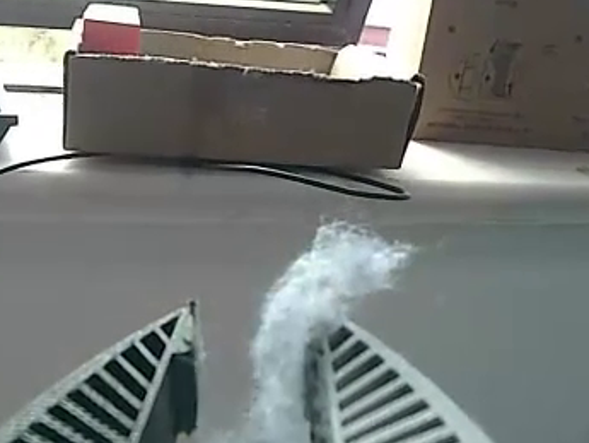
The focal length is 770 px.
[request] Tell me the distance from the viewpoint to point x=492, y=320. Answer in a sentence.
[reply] Along the camera's viewing axis, point x=492, y=320 is 505 mm out.
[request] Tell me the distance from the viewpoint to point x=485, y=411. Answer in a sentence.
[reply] Along the camera's viewing axis, point x=485, y=411 is 539 mm out.
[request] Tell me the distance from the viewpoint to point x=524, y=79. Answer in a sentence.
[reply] Along the camera's viewing axis, point x=524, y=79 is 495 mm out.
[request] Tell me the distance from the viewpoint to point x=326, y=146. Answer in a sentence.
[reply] Along the camera's viewing axis, point x=326, y=146 is 400 mm out.
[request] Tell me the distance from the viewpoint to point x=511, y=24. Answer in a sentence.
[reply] Along the camera's viewing axis, point x=511, y=24 is 478 mm out.
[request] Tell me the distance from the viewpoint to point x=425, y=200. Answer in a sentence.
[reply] Along the camera's viewing axis, point x=425, y=200 is 429 mm out.
